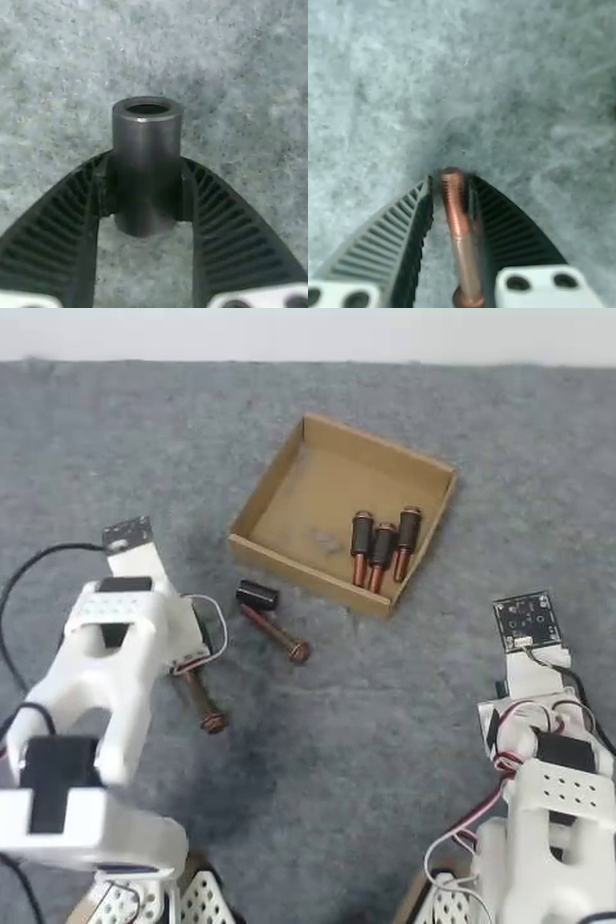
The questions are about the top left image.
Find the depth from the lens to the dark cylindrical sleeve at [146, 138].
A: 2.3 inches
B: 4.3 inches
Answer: B
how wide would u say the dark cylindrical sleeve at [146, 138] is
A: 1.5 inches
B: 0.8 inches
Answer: B
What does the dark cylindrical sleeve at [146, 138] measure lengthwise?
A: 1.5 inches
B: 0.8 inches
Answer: A
